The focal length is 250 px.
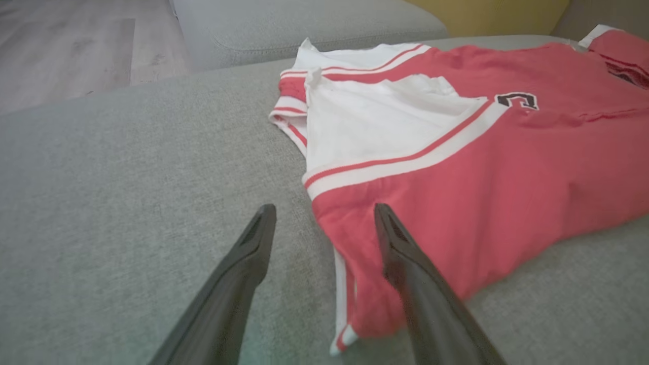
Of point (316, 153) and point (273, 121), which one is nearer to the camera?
point (316, 153)

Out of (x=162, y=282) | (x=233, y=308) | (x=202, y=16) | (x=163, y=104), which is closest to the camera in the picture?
(x=233, y=308)

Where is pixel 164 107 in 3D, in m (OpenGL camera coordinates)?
(-0.128, 0.068, -0.194)

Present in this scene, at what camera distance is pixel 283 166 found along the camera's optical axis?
0.486 ft

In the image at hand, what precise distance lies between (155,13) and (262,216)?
7.371 feet

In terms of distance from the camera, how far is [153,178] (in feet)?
0.458

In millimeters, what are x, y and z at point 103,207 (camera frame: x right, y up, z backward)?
(-116, -8, -125)

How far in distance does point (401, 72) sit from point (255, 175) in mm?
170

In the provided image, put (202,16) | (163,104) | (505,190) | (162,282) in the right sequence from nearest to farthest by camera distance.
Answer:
(162,282) → (505,190) → (163,104) → (202,16)

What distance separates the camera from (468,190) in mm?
122

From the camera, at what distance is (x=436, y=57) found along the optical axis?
0.238 meters

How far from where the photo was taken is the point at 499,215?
118 millimetres

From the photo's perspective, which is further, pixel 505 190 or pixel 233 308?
pixel 505 190

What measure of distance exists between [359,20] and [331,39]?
0.293 ft

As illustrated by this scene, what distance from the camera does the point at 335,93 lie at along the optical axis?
185mm

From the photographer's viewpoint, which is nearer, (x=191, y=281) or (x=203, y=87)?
(x=191, y=281)

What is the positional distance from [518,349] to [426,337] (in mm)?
68

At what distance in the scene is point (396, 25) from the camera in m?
0.496

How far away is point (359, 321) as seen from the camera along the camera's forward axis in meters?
0.085

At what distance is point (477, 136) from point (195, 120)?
193 mm

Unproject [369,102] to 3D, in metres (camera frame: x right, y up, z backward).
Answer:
(0.033, 0.067, -0.180)

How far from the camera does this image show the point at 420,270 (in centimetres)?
7.2

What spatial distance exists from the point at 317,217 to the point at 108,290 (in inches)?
3.66
